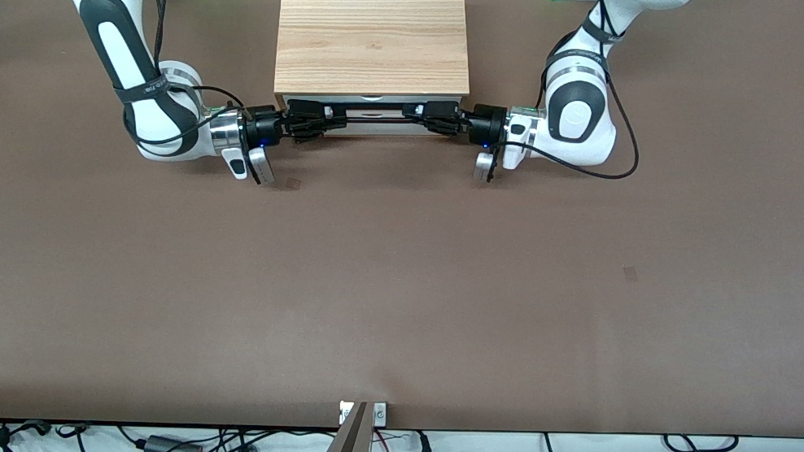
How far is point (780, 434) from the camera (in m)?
0.959
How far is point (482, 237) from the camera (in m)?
1.073
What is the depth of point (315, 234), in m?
1.076
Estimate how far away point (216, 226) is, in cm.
108.2
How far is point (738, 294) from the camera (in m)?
1.033
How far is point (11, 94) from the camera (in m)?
1.178
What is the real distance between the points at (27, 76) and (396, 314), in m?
0.974
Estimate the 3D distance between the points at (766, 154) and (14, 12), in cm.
172.2
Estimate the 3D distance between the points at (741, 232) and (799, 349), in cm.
23.3
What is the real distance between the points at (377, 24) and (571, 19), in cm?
52.4
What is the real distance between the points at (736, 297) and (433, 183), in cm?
62.5
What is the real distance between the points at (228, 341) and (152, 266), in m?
0.217
